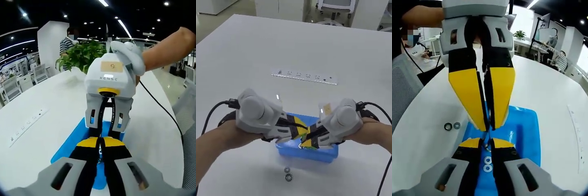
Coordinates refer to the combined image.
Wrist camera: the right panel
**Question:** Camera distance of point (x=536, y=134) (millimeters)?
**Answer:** about 126 mm

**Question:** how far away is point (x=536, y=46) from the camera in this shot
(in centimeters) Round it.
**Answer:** about 156 cm

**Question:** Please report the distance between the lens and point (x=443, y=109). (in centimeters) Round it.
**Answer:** about 19 cm

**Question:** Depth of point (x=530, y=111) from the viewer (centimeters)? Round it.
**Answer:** about 16 cm

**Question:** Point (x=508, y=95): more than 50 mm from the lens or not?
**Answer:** yep

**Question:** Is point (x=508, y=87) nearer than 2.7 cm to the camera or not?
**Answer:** nope

